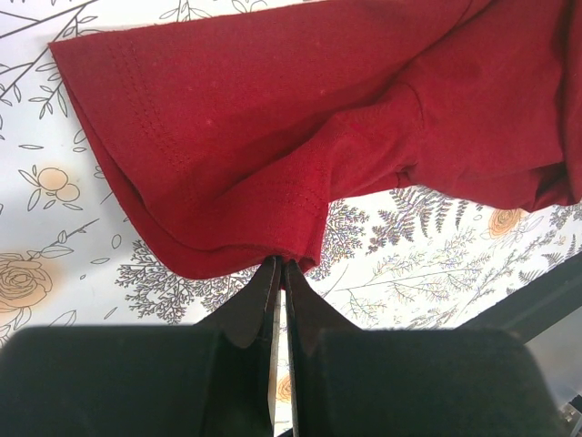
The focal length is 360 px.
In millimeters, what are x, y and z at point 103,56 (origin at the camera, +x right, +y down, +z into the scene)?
(-64, -59, 126)

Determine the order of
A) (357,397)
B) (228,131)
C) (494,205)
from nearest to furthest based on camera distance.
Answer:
(357,397) < (228,131) < (494,205)

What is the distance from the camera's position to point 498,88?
0.606 feet

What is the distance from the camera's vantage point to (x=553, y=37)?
0.191 metres

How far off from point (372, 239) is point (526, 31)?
0.138m

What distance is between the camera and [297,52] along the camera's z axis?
153 millimetres

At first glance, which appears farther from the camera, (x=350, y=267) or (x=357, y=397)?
(x=350, y=267)

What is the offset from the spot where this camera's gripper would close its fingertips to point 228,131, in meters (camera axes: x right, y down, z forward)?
(-0.023, -0.058, 0.008)

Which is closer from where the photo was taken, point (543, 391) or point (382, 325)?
point (543, 391)

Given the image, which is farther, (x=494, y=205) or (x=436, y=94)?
(x=494, y=205)

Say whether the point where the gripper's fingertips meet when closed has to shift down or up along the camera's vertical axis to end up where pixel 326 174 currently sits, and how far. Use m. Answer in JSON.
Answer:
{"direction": "up", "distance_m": 0.038}

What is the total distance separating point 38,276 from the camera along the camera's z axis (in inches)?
6.14

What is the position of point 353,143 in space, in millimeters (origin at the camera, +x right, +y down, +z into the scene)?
(31, -35, 160)

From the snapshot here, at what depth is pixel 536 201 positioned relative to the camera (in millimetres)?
273

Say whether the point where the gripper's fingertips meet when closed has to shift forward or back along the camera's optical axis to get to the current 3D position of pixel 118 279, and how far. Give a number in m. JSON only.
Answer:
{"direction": "forward", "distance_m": 0.023}

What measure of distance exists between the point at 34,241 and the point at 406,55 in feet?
0.616

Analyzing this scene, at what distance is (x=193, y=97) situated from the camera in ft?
0.474

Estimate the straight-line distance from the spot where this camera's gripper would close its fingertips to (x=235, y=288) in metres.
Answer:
0.065

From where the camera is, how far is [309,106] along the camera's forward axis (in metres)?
0.167

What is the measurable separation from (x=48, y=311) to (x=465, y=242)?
0.280 meters

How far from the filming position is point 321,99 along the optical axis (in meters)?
0.168

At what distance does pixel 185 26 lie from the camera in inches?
5.25

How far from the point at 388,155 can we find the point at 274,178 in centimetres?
6.2

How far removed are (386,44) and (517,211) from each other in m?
0.207

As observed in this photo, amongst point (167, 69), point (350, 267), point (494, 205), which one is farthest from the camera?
point (494, 205)

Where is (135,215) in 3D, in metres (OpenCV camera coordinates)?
(-0.064, -0.003, 0.152)

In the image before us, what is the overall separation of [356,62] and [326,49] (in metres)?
0.016
